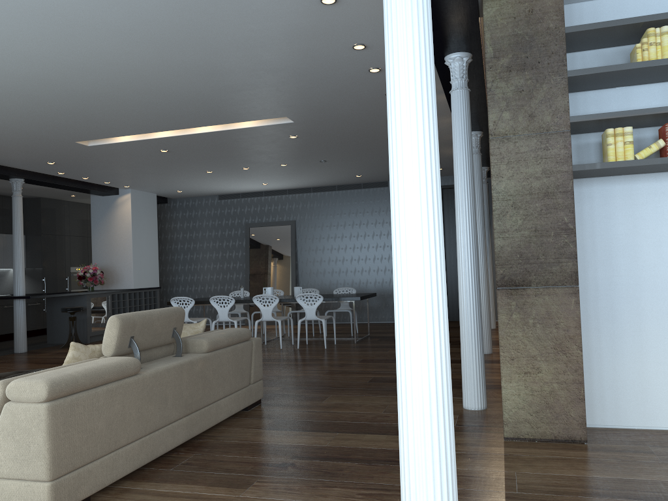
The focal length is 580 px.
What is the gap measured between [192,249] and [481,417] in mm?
10228

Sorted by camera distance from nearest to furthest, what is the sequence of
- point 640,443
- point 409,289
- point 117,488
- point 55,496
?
point 409,289, point 55,496, point 117,488, point 640,443

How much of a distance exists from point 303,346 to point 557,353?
5577 mm

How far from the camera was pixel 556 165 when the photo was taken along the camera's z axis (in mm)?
3749

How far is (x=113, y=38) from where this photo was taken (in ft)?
14.5

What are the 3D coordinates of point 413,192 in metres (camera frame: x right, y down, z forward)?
(0.26, -0.19, 1.85)

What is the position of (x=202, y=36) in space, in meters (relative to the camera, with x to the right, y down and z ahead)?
(-1.01, -1.64, 4.44)

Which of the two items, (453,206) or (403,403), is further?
(453,206)

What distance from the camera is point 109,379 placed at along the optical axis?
10.5ft

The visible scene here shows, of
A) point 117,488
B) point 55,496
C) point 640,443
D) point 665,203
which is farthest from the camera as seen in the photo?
point 665,203

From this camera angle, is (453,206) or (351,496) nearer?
(351,496)

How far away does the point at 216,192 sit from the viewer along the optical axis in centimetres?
1302

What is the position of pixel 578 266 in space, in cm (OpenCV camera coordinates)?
(172, 11, 408)

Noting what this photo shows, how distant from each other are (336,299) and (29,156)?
500 centimetres

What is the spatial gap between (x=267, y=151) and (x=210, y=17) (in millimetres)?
4665

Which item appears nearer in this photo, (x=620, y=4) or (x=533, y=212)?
(x=533, y=212)

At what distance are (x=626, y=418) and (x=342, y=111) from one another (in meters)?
4.35

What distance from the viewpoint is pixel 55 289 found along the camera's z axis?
1283 centimetres

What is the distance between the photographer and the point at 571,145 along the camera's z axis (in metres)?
4.11

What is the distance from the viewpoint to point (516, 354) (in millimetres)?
3796

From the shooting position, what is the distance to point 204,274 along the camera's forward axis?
529 inches

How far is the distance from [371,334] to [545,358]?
6431 millimetres

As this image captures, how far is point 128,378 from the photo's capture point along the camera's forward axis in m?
3.36
